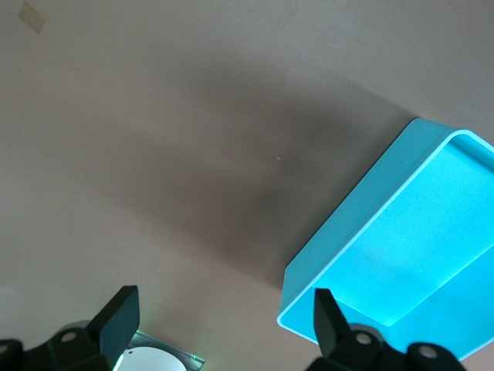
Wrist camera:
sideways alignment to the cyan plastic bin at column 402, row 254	right 24.8 cm
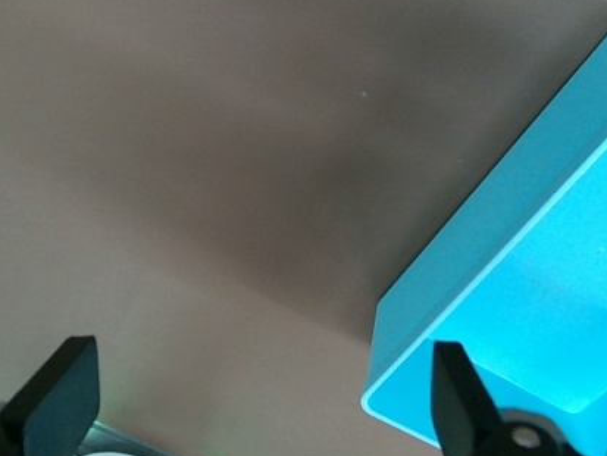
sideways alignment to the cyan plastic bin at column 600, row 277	right 24.7 cm
